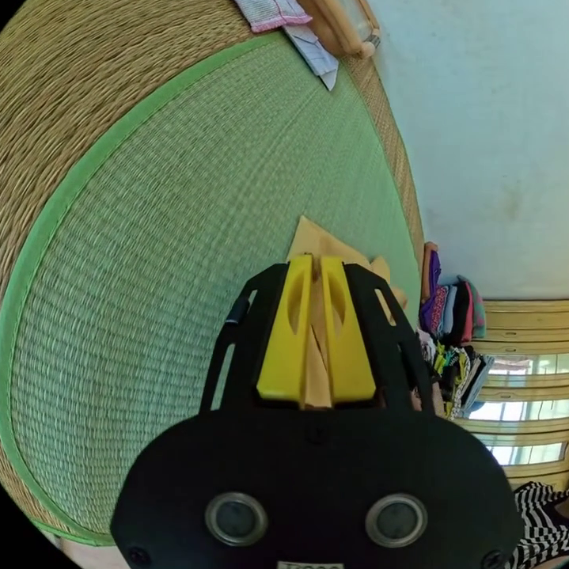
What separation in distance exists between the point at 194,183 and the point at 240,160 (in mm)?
63

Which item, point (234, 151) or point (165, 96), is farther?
point (234, 151)

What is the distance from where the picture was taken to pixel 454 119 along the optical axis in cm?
55.3

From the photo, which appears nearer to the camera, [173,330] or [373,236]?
[173,330]

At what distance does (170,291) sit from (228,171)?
130 mm

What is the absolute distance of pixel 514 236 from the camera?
35.17 inches

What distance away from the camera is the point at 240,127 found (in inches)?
8.20

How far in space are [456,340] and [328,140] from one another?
6.003 ft

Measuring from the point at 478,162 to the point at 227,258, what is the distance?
3.821ft

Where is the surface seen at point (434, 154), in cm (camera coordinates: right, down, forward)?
(67.8, -59.6, 75.0)

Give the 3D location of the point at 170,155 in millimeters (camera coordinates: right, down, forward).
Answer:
(-104, -108, 162)

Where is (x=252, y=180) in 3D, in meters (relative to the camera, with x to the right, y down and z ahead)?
(-0.038, -0.116, 0.232)

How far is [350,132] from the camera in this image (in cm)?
39.0

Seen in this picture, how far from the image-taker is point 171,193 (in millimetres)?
170

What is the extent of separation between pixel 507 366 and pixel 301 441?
8.393ft

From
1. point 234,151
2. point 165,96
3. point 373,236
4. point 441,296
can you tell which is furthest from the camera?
point 441,296

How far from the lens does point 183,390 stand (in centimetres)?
18.6

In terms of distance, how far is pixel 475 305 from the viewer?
1.411 metres

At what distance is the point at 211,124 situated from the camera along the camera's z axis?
0.599 ft

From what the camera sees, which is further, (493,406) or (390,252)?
(493,406)

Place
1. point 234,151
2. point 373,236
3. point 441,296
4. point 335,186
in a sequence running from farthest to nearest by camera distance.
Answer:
point 441,296
point 373,236
point 335,186
point 234,151

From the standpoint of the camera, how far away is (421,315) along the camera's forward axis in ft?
3.978

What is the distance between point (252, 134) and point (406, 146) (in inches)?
36.53
